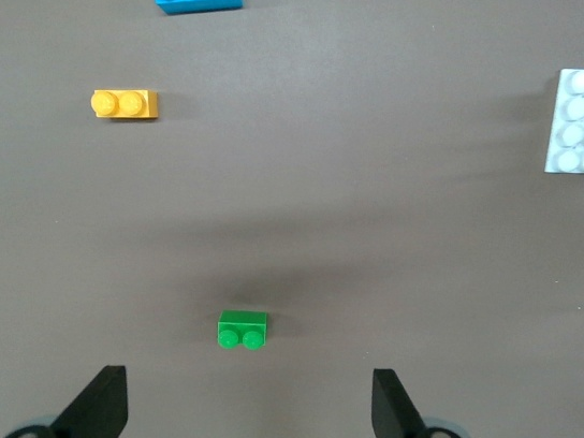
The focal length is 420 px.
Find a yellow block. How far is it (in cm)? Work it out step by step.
Position in the image: (108, 102)
Opposite edges: (91, 104), (157, 104)
Apparent size = 157 − 91 = 66 px
True size ≈ 7.2 cm
Distance = focal length × true size / apparent size = 420 × 7.2 / 66 = 45.8 cm
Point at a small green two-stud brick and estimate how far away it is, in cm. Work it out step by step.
Position in the image: (245, 327)
Opposite edges: (218, 328), (265, 331)
Apparent size = √((265 − 218)² + (331 − 328)²) = 47 px
True size ≈ 6.1 cm
Distance = focal length × true size / apparent size = 420 × 6.1 / 47 = 54.5 cm
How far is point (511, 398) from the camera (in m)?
0.608
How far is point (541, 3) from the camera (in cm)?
49.0
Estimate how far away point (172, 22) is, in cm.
49.4
